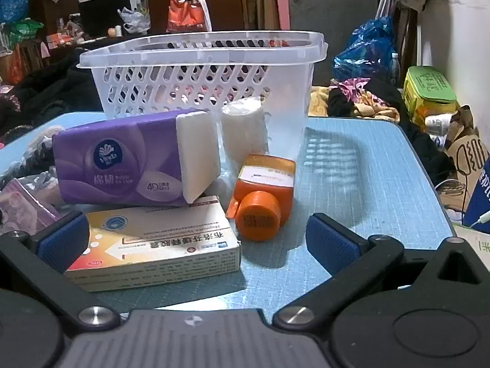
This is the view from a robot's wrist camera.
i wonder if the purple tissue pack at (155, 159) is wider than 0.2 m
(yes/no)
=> no
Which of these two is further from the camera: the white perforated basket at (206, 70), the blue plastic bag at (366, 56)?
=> I'd go with the blue plastic bag.
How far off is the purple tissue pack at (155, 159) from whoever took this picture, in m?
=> About 0.248 m from the camera.
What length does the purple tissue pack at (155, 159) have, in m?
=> Approximately 0.143 m.
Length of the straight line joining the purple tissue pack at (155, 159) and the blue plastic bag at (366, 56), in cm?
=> approx 158.9 cm
